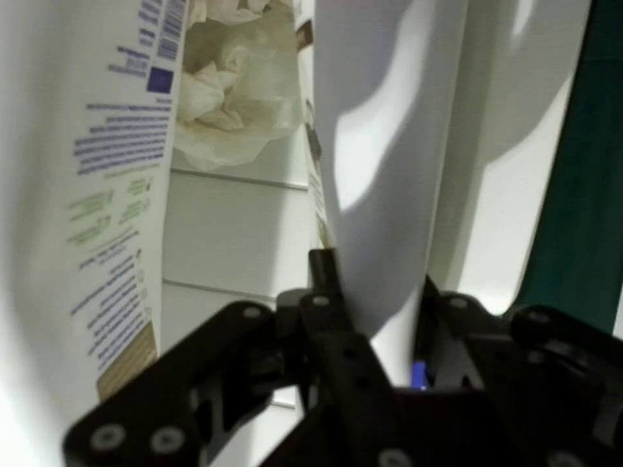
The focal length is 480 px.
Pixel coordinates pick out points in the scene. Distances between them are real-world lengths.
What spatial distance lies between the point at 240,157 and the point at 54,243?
0.123 meters

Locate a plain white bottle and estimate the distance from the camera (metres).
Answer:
[389, 194], 0.133 metres

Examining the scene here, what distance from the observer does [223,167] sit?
28.0 centimetres

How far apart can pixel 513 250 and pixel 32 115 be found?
17.6cm

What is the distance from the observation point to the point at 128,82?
0.440 feet

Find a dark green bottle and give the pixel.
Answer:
[602, 181]

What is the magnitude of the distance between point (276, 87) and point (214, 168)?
0.075 metres

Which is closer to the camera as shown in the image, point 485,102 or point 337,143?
point 337,143

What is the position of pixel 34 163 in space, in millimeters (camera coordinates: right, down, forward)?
(-63, -16, 105)

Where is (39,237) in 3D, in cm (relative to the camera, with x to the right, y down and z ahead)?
(-6.5, 0.1, 11.0)

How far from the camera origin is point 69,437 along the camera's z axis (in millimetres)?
77

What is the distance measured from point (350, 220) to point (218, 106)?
10.4 centimetres

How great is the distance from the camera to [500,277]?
0.201m

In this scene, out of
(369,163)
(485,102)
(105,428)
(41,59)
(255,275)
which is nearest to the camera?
(105,428)

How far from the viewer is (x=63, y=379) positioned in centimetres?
12.5

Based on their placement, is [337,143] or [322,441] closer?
[322,441]

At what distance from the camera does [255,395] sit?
119 mm

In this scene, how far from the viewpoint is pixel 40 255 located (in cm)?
11.2

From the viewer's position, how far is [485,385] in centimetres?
9.4
